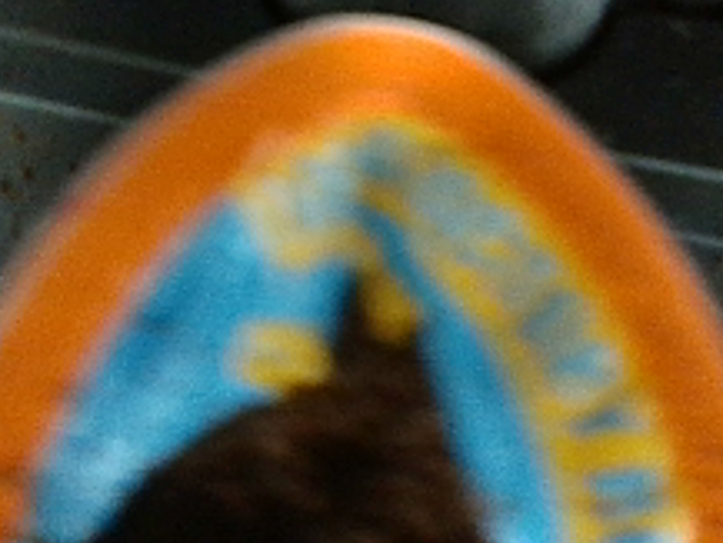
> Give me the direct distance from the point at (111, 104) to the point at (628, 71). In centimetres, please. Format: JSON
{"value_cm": 3.5}
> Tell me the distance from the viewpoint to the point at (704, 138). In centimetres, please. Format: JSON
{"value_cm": 6.2}
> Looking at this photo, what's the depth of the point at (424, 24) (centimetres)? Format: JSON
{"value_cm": 6.2}
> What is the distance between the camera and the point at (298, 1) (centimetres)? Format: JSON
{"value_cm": 6.4}
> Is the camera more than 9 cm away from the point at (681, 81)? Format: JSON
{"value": false}
